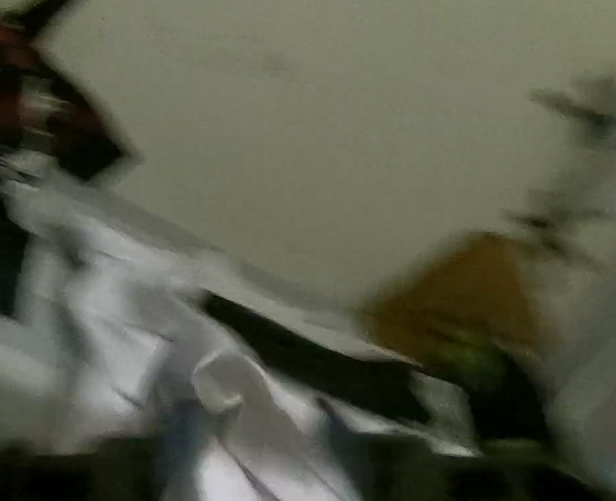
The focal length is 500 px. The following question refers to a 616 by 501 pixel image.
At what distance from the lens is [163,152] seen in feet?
1.743

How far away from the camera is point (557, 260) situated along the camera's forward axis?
2.519 feet

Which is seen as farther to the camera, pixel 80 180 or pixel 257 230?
pixel 257 230

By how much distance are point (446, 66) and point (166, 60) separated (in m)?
0.326

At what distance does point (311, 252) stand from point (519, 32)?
0.403m

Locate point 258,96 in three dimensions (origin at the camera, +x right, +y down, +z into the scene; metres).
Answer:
(-0.053, -0.170, 0.527)

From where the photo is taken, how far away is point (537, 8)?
539 mm

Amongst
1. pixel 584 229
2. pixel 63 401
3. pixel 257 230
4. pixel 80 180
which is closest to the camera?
pixel 63 401

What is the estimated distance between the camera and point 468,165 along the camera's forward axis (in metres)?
0.635

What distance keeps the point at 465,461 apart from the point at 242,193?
1.699ft

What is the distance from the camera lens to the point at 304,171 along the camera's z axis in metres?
0.586

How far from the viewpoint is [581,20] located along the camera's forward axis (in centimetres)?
56.0

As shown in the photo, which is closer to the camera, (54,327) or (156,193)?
(54,327)

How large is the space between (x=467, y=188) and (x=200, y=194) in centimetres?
35.6

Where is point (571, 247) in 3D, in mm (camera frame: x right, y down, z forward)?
(452, -12, 762)

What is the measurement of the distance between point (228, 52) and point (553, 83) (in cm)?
43.9

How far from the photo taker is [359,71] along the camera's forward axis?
53.8cm

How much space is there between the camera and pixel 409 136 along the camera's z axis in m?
0.595

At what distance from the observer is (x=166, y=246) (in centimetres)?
50.9

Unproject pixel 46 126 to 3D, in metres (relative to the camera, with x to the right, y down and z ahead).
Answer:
(-0.274, -0.137, 0.463)

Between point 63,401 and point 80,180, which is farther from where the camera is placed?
point 80,180

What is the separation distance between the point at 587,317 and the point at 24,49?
972 mm

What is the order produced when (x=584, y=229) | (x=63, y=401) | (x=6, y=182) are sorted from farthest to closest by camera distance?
1. (x=584, y=229)
2. (x=6, y=182)
3. (x=63, y=401)
